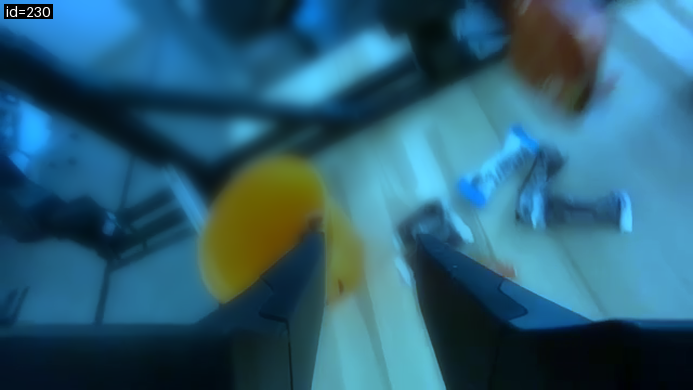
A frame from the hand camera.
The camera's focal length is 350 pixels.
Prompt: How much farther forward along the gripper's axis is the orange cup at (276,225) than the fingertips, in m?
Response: 0.274 metres

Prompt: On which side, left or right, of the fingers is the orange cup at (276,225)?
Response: left

